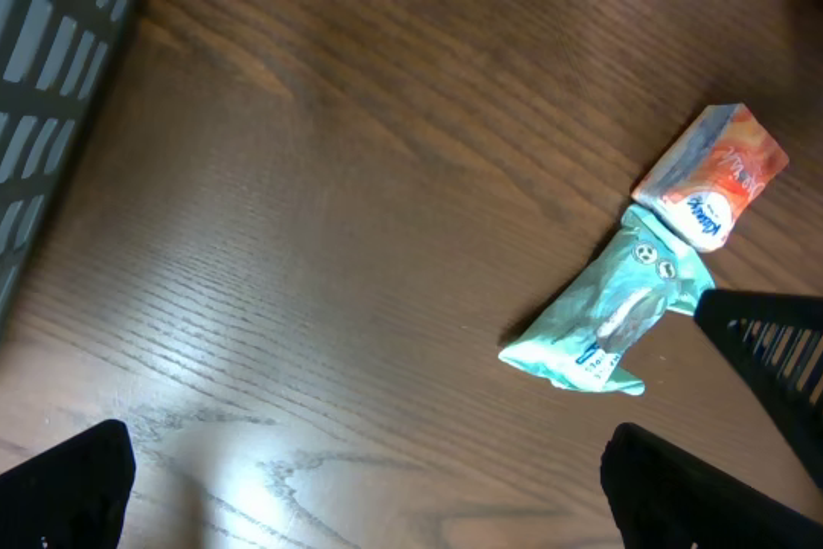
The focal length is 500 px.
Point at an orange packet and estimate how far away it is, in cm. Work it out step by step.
Position in the image: (712, 174)
Opposite edges: (671, 226), (756, 121)
Span in pixels = √((756 − 671)² + (226 − 121)²) = 135 px
Real span ≈ 7.3 cm
Distance = focal length × real span ÷ span in pixels = 500 × 7.3 ÷ 135 = 27.0 cm
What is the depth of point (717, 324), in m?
0.182
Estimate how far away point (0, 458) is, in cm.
29.3
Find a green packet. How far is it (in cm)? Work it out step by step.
Position in the image: (646, 276)
Opposite edges: (559, 386), (685, 243)
Span in pixels = √((685 − 559)² + (386 − 243)²) = 191 px
Real span ≈ 11.3 cm
Distance = focal length × real span ÷ span in pixels = 500 × 11.3 ÷ 191 = 29.6 cm
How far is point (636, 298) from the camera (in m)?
0.281
